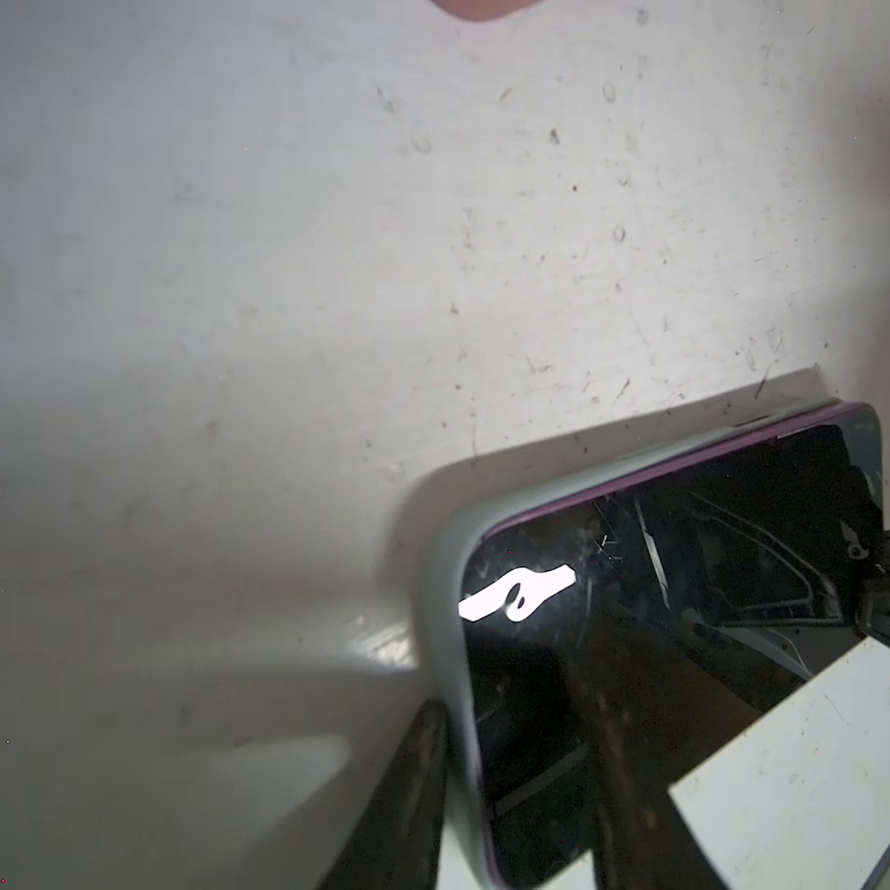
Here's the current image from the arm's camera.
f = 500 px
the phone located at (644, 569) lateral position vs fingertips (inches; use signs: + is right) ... 1.1
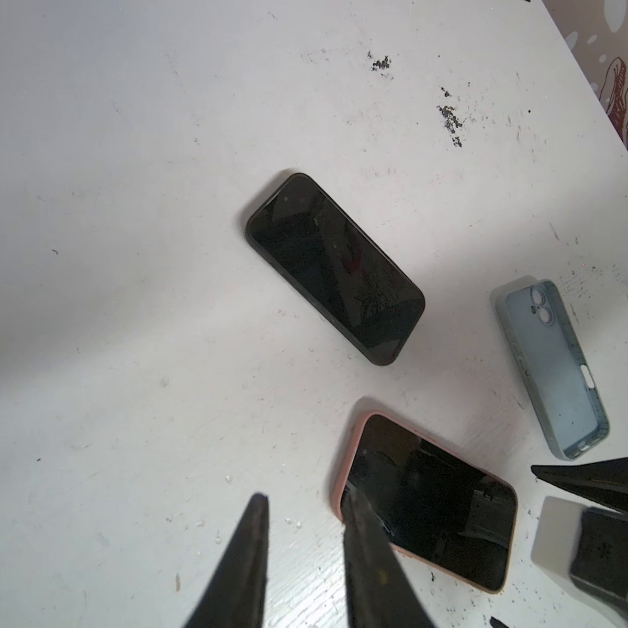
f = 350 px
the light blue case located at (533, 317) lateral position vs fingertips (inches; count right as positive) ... 8.9
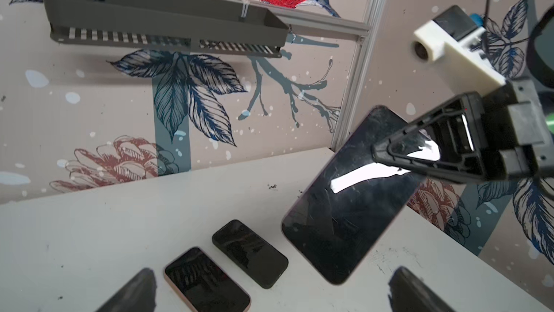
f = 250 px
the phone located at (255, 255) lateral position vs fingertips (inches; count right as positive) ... -1.1
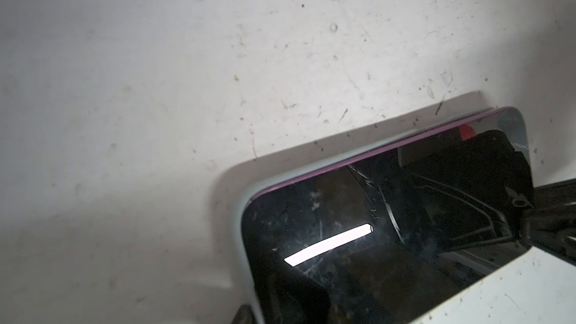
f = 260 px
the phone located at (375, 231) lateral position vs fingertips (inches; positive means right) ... 1.4
